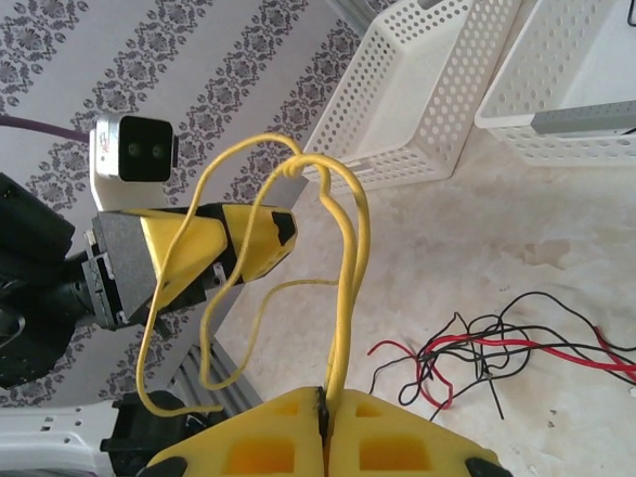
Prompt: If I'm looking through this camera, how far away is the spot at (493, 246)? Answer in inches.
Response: Somewhere near 15.6 in.

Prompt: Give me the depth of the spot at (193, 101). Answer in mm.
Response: 755 mm, roughly.

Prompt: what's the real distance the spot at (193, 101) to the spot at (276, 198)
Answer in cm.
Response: Looks like 23.1 cm.

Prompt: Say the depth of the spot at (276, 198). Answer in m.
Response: 0.847 m or so.

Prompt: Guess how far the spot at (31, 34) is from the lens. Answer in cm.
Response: Somewhere near 63.7 cm.

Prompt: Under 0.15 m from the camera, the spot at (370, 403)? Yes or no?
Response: yes

